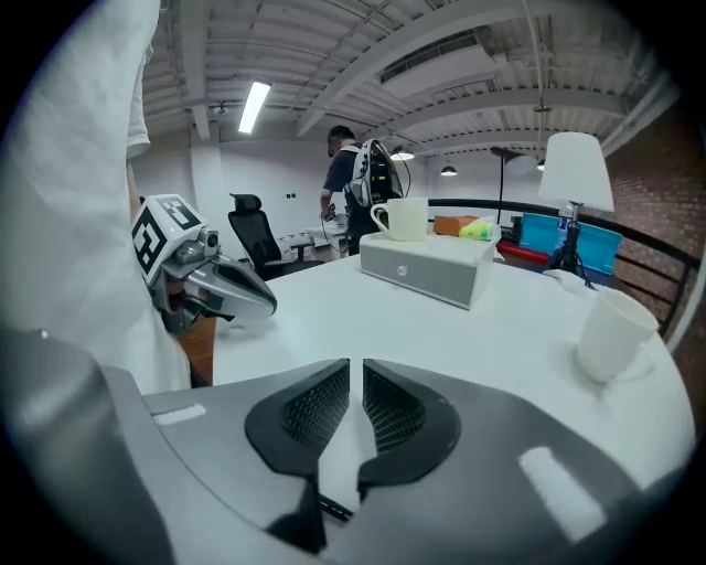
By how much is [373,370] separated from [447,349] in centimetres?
11.4

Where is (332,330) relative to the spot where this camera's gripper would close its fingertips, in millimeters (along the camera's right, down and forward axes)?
(-22, 14, 105)

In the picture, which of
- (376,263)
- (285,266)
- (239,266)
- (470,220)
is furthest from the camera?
(285,266)

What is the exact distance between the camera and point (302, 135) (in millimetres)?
2957

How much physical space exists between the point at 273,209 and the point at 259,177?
73.6 cm

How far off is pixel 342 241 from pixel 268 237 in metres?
0.692

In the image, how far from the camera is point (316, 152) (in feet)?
11.078

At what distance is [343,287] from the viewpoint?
1.067ft

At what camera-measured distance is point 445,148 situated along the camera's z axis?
3.669 metres

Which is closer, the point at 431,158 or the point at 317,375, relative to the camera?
the point at 317,375

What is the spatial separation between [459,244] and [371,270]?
18.4cm

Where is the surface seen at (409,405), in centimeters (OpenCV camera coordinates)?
(2.5, 5.8, 6.4)

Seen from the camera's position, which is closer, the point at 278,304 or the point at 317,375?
the point at 317,375

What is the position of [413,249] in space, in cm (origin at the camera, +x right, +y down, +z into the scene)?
(9.8, -4.9, 26.9)

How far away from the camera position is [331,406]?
0.084 metres

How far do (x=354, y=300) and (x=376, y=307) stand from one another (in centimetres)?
4.2

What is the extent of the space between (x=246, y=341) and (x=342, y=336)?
5.19 inches

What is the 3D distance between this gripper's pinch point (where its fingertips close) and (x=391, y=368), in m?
0.032

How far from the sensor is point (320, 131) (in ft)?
10.254

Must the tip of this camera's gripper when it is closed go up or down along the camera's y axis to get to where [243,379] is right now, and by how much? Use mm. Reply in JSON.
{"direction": "down", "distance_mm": 52}

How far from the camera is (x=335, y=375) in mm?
90

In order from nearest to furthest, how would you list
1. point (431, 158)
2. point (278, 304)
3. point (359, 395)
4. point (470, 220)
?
point (359, 395) < point (278, 304) < point (470, 220) < point (431, 158)

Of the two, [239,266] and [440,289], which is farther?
[440,289]

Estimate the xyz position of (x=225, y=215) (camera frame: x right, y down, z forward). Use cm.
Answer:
(-247.6, -122.0, 261.4)

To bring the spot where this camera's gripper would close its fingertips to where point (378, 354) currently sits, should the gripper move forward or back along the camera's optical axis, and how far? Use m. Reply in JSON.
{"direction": "forward", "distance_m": 0.061}

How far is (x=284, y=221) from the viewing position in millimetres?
3396

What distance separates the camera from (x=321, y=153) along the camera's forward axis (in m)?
3.464
